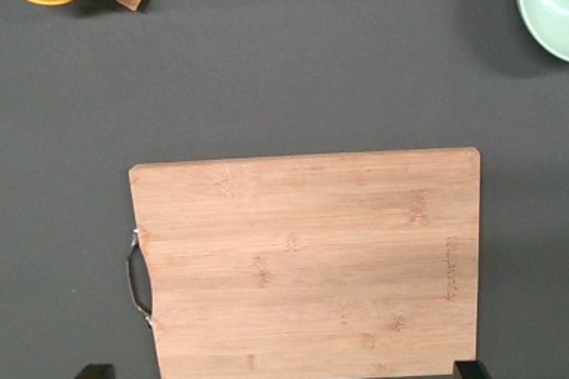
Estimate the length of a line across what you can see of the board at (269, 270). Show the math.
Physical span ≈ 32.0 cm
Edges: (150, 276), (476, 260)
Span in the image = sqrt((476 - 150)^2 + (276 - 260)^2) = 326 px
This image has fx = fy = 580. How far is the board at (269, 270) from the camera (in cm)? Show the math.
Distance from the camera = focal length * physical span / span in the image = 580 * 32.0 / 326 = 56.9 cm
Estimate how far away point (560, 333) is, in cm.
59.5
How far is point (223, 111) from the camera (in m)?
0.54
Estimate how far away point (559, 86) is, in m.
0.53
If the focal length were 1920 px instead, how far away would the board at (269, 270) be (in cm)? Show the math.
Distance from the camera = focal length * physical span / span in the image = 1920 * 32.0 / 326 = 188.5 cm
